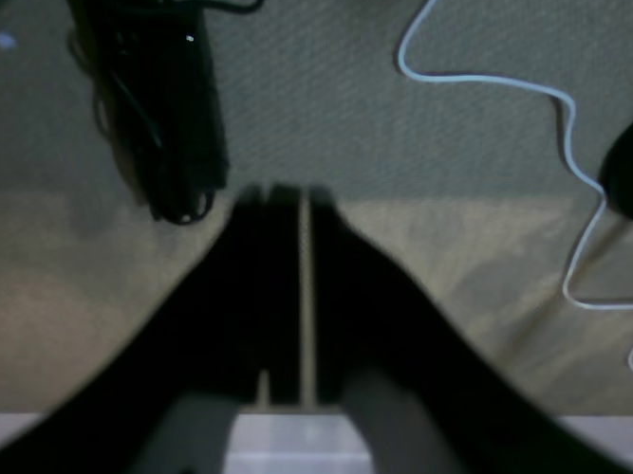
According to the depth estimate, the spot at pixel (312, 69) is 51.0 centimetres from the camera.
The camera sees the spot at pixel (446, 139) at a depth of 56.7 centimetres.
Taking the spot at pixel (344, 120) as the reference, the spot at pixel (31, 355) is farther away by 16.4 centimetres.
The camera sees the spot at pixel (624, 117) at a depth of 56.2 centimetres.
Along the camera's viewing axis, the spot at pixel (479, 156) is 58.3 centimetres out.
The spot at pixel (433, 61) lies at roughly 51.2 centimetres from the camera.
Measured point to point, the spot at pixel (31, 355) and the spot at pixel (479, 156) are 64.5 centimetres apart.
